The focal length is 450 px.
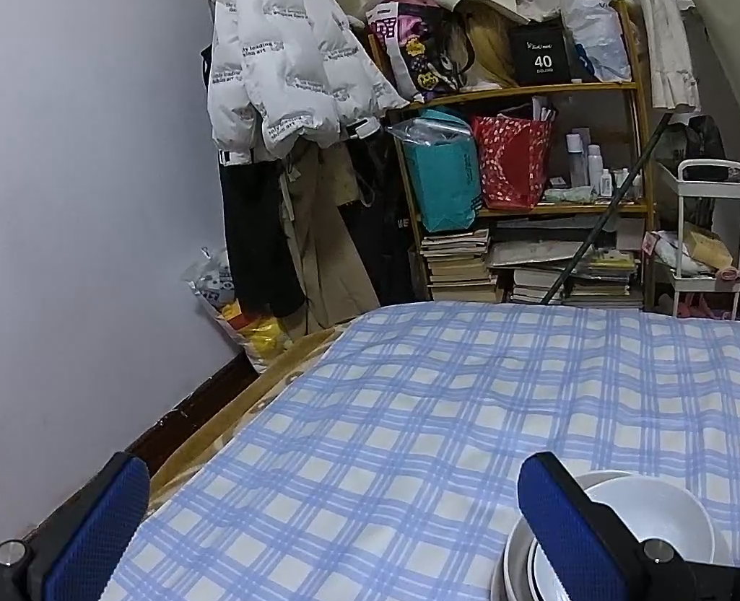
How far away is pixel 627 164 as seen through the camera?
3.783 feet

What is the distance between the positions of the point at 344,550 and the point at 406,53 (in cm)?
110.6

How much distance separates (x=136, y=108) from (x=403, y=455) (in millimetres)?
1205

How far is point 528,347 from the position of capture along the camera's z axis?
1.818 ft

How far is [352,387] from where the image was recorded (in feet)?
1.807

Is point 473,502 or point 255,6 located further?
point 255,6

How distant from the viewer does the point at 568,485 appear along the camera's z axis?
83 mm

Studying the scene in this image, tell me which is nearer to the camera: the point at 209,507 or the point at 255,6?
the point at 209,507

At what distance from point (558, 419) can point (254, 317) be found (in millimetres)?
1000

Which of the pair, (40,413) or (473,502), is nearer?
(473,502)

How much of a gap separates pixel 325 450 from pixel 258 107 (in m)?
0.718

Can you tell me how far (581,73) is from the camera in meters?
0.964

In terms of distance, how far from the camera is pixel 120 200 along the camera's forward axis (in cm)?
106.4

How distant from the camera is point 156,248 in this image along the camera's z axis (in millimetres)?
1168

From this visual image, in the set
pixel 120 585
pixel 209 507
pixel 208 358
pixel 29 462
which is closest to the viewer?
pixel 120 585

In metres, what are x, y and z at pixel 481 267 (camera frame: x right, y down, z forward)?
(0.314, -0.095, 1.231)

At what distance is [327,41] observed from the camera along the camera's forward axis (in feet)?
3.149

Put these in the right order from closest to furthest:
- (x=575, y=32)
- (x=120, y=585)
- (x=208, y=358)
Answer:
(x=120, y=585) < (x=575, y=32) < (x=208, y=358)

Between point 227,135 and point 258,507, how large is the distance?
0.850 m

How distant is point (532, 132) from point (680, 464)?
36.53 inches

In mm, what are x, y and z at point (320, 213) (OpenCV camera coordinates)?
(-137, -246, 1231)

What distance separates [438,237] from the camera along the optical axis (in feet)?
4.043

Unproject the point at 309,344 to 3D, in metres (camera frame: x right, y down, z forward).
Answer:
(-0.104, 0.075, 0.758)
